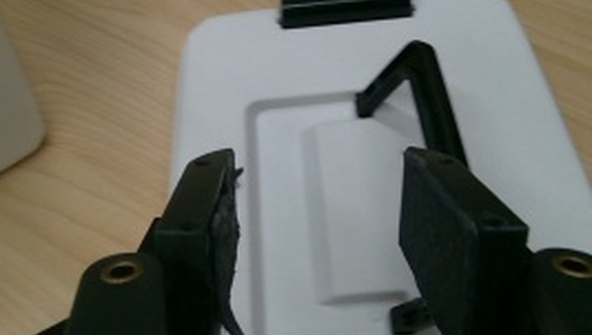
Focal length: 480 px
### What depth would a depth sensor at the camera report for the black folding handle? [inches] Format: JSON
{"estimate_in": 7.0}

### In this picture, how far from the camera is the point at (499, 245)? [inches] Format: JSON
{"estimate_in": 2.8}

